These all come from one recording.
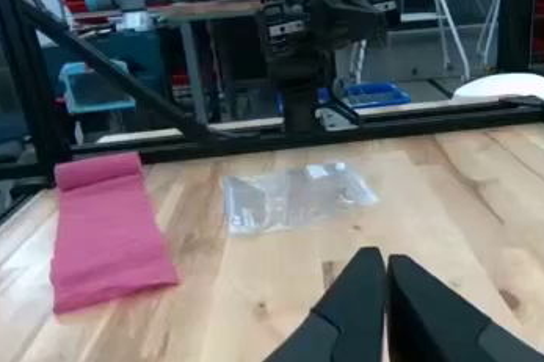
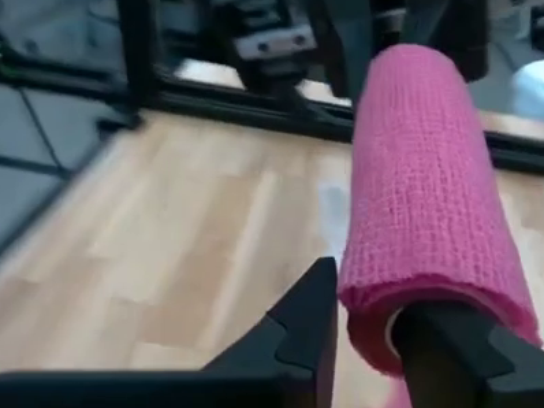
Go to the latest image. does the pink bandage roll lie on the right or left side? Right
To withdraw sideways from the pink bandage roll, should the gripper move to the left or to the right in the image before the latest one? Right
